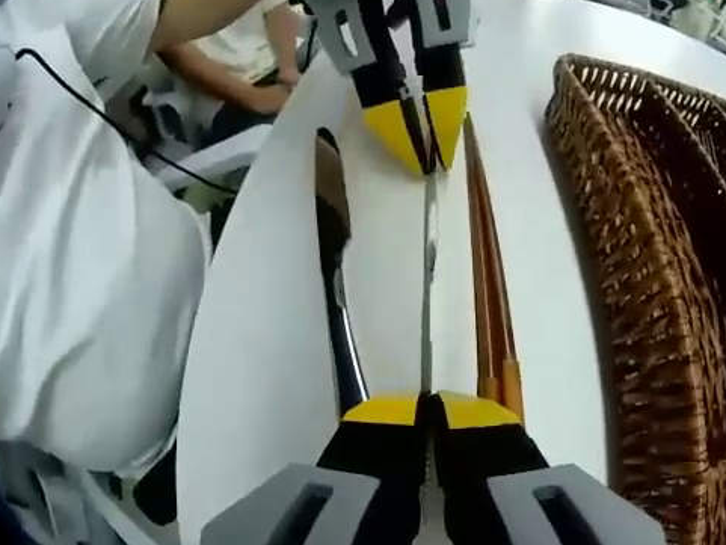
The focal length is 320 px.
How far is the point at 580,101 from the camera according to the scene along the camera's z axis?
126mm

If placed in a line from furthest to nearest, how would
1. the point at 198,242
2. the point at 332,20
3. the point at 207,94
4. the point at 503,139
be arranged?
the point at 207,94 → the point at 198,242 → the point at 503,139 → the point at 332,20

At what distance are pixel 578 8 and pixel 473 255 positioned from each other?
598 mm

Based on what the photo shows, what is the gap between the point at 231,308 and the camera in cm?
16.4

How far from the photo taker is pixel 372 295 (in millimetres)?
151

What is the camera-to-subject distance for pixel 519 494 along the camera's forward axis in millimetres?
51

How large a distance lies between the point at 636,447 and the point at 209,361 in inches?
7.99

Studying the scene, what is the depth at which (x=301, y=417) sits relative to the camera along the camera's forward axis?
131 millimetres

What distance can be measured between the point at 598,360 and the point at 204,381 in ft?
0.63

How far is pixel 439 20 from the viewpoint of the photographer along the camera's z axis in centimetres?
11.2

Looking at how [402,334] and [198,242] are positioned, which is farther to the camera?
[198,242]

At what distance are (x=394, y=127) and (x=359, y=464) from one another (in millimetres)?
148

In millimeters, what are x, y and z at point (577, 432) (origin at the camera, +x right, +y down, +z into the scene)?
(86, 70, 100)

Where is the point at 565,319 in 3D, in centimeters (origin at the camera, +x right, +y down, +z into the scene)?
(9.1, 2.3, 12.4)

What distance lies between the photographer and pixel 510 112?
195 mm

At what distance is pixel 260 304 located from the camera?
16.1 centimetres

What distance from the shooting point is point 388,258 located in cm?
15.8

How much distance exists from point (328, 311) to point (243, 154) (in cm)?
33.1

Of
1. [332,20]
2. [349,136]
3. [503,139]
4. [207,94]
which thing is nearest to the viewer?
[332,20]

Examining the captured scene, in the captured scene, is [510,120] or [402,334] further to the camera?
[510,120]

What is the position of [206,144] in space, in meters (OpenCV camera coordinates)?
(-0.445, -0.334, 0.753)

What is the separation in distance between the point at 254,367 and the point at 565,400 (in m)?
0.14

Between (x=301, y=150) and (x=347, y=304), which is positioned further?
(x=301, y=150)
